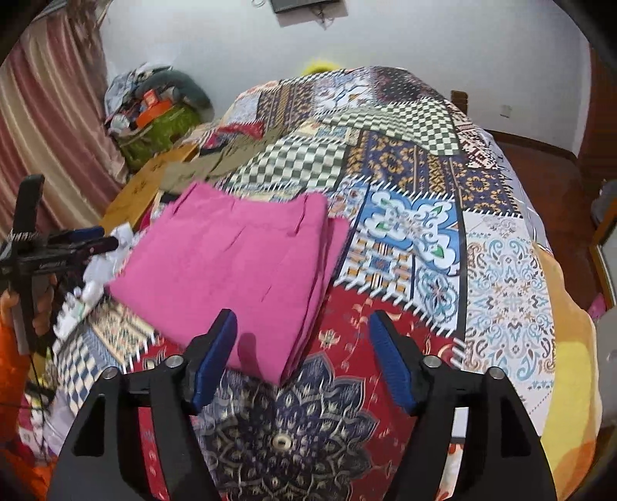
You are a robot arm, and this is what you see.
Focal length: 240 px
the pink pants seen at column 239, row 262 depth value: 188mm.
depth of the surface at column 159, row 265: 198mm.
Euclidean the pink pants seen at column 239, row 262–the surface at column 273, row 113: 636mm.
